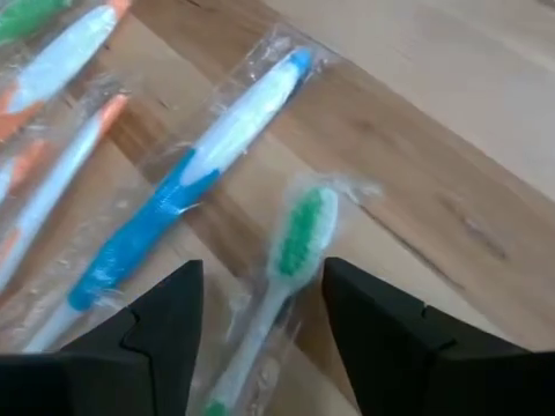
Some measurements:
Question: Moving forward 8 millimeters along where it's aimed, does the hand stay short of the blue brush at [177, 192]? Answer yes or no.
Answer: yes

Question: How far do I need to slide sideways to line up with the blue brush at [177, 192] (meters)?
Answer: Approximately 0.029 meters left.

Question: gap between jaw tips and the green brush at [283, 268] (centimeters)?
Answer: Something like 0.4 centimeters.

